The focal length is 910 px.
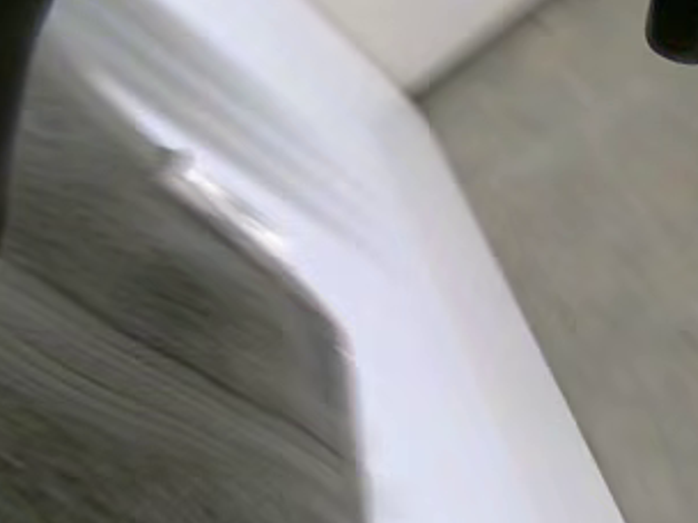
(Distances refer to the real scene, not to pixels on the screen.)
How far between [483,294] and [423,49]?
0.924 feet

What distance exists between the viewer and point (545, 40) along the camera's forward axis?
0.81m

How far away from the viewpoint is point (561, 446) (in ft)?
1.89

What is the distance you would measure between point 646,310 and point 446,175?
0.730 ft

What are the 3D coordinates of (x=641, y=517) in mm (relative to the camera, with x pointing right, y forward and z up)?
(196, 587, -171)

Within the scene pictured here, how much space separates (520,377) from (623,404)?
9.4cm

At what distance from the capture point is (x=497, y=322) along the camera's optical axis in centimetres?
63.2

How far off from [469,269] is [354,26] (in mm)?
255

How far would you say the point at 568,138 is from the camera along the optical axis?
2.457ft

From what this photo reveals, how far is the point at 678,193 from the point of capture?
0.67 metres

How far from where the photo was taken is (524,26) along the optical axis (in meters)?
0.83

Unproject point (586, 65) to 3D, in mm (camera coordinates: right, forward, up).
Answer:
(205, 769, 169)

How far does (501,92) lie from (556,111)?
65 mm

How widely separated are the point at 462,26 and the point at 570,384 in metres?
0.35

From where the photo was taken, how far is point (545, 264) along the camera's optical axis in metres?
0.71

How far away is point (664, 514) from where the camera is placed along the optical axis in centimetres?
57.9

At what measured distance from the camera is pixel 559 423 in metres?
0.60

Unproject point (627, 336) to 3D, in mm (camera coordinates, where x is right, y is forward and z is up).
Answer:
(204, 646, -54)
